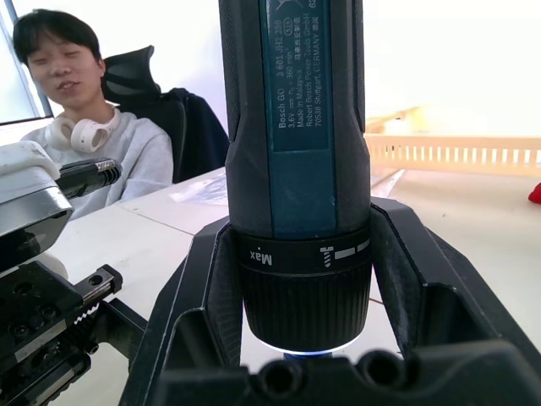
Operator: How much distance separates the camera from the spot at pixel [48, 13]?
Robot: About 79.1 cm.
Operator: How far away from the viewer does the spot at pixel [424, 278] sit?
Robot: About 6.0 cm.
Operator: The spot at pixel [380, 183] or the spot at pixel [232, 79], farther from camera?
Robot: The spot at pixel [380, 183].
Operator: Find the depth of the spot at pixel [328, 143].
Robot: About 7.1 cm.
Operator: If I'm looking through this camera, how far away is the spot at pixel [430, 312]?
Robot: About 6.2 cm.
